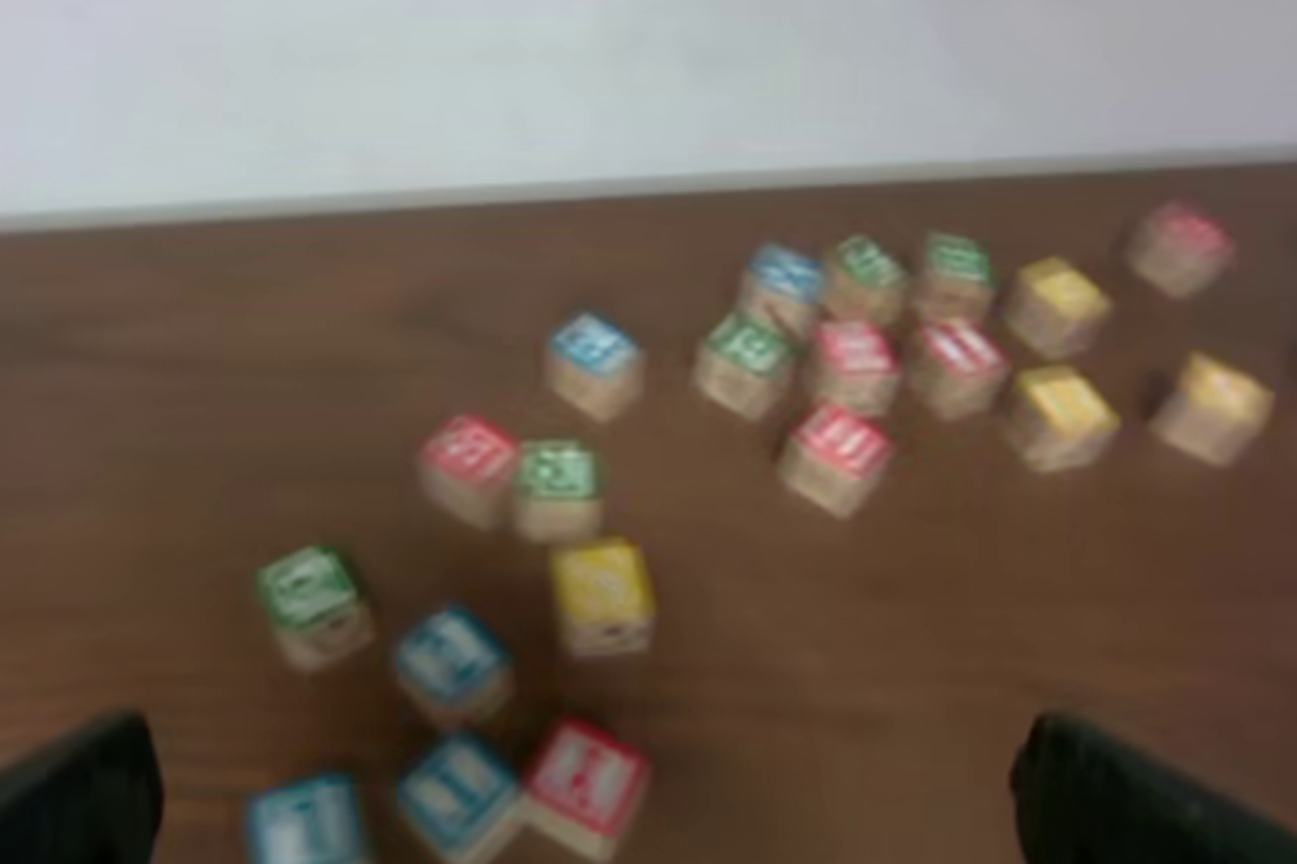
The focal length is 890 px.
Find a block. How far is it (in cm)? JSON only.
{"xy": [302, 818], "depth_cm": 28.2}
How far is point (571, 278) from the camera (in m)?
0.499
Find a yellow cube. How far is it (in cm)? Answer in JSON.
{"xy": [607, 613], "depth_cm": 33.3}
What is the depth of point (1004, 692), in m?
0.349
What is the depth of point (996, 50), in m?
0.515
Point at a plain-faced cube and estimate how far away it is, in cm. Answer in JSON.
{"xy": [319, 615], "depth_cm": 32.8}
